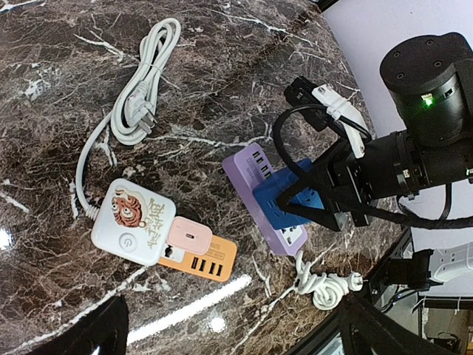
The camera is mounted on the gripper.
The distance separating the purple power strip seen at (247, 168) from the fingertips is 23.5 cm.
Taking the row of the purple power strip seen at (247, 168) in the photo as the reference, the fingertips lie below it.
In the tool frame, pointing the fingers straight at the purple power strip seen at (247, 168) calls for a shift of 1.7 cm right and 3.0 cm down.
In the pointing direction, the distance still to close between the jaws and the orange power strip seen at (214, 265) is 14.5 cm.
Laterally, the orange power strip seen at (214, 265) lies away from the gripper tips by 2.1 cm left.
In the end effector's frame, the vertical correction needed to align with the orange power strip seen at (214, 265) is 11.1 cm down.
